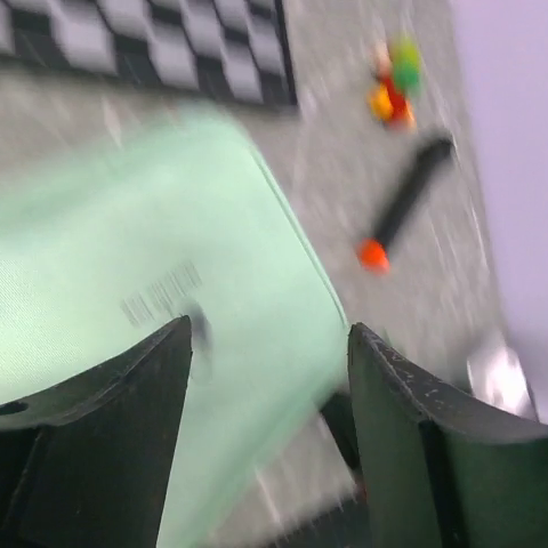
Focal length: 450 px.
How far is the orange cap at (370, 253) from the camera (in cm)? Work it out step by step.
Actual size ≈ 4.3 cm
Endpoints: (362, 245), (387, 270)
Apparent size = √((387 - 362)² + (270 - 245)²) = 35 px
Depth = focal length × actual size / apparent size = 450 × 4.3 / 35 = 55.3 cm
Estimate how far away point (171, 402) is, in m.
0.124
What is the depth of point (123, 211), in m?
0.327
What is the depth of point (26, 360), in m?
0.294
